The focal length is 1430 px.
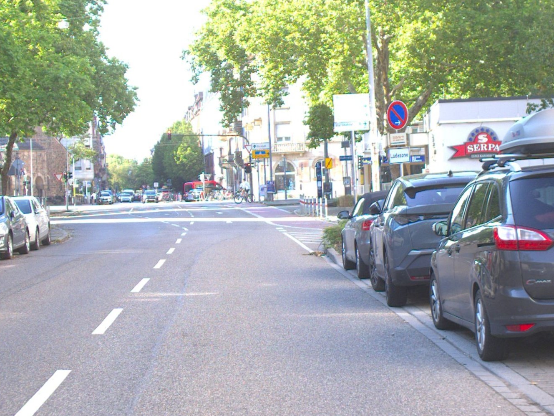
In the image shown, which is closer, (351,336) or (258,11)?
(351,336)

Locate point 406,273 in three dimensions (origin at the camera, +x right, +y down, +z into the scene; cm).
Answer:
(157, 79, 1734)

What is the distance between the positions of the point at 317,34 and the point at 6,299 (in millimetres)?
44901

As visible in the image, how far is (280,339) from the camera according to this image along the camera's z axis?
14.3 meters

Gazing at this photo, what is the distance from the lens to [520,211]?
39.0 ft

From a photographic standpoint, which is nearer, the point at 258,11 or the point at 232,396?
the point at 232,396

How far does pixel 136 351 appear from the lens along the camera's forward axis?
13.1 meters

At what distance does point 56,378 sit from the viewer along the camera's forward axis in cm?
1130

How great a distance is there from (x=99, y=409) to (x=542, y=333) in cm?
381

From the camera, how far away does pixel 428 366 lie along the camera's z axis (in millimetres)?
12139

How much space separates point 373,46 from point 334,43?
181 centimetres

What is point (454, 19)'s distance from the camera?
60.4 metres

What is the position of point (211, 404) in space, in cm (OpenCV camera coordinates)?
(-47, 138, 1012)

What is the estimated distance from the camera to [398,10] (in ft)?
203

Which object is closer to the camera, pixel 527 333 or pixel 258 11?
pixel 527 333

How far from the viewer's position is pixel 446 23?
6070 cm

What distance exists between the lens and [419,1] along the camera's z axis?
6261 cm

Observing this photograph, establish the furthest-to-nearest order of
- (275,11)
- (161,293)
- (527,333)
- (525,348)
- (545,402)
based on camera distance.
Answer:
(275,11) > (161,293) > (525,348) > (527,333) > (545,402)

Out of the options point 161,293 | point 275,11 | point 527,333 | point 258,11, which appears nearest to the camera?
point 527,333

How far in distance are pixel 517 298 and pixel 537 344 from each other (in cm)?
69

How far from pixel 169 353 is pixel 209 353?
0.36 meters

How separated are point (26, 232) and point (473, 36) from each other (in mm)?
33264

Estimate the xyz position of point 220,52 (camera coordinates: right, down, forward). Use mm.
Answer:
(-2866, -7861, 72538)
